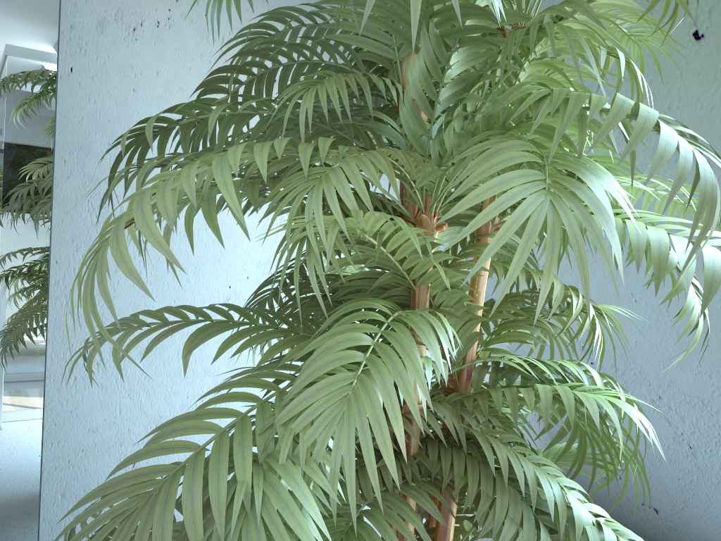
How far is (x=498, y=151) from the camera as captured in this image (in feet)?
1.80

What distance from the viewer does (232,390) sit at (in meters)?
1.89

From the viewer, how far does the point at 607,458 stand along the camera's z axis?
2.45 meters

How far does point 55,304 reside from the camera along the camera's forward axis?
161 centimetres

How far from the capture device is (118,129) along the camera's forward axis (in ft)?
5.44

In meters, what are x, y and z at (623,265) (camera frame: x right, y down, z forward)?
(0.75, -0.02, 1.78)

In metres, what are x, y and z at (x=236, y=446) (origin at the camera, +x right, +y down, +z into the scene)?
(-0.12, 0.17, 0.60)

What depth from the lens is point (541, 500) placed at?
77 centimetres

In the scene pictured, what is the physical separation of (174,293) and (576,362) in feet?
4.59

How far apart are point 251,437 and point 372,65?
74 centimetres

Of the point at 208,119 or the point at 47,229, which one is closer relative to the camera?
the point at 208,119

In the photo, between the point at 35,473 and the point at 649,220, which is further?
the point at 35,473

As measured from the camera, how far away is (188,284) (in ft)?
5.87

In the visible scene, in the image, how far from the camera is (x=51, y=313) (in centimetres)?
160

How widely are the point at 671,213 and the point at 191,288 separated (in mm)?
1257

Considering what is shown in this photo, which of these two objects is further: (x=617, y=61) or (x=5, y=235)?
(x=5, y=235)

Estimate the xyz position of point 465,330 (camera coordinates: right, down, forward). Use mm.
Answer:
(146, 83, 864)

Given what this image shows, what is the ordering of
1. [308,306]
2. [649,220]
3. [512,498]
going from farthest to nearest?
[308,306] > [512,498] > [649,220]

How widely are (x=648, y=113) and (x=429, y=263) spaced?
1.11 feet

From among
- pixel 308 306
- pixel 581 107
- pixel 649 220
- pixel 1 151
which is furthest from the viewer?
pixel 1 151

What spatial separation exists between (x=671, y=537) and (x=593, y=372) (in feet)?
6.71

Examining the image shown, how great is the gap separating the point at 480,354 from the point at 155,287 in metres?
1.12

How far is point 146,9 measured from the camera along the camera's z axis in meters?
1.68
